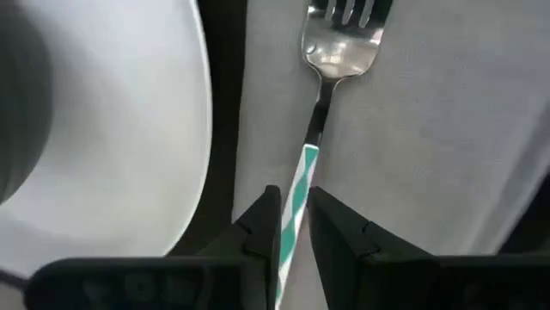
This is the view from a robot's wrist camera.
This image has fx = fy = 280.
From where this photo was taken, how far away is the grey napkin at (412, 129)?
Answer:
11.3 centimetres
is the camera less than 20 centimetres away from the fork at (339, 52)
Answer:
yes
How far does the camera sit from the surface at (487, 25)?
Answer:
9.2 centimetres
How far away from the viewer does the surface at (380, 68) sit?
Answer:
10.6 centimetres
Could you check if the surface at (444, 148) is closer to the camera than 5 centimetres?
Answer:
no
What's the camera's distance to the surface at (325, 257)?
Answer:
8.4 centimetres
